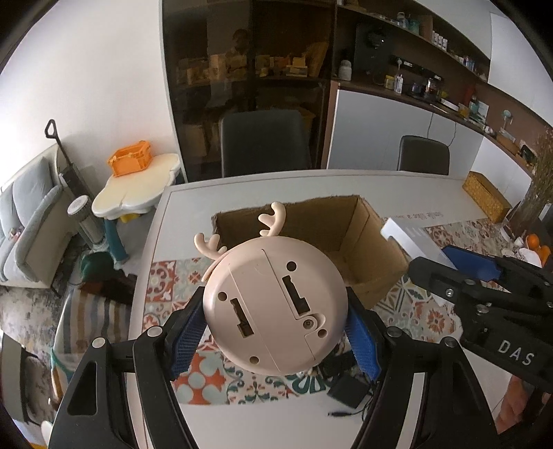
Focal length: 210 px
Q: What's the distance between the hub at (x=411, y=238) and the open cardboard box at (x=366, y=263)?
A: Just about 22.3 cm.
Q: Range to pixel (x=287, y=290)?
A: That's 8.7 cm.
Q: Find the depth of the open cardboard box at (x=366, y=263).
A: The depth is 33.3 cm.
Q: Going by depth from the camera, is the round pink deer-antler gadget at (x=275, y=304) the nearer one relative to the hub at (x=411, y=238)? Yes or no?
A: yes
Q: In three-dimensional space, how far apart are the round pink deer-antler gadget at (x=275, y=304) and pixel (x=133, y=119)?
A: 161.3 cm or so.
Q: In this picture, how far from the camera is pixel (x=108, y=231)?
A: I'd estimate 103.8 cm.
